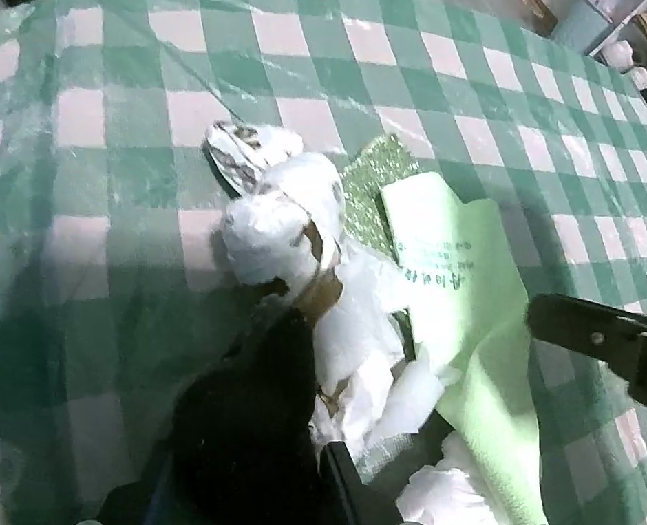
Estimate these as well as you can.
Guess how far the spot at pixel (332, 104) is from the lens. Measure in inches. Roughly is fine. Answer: 9 in
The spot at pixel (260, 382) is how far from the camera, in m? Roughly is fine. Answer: 0.10 m
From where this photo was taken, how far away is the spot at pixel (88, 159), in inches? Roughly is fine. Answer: 6 in
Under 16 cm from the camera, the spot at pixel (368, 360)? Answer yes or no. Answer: Yes
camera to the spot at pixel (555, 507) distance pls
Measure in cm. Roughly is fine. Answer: 17 cm
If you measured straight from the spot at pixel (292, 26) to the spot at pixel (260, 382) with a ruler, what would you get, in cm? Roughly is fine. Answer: 22 cm
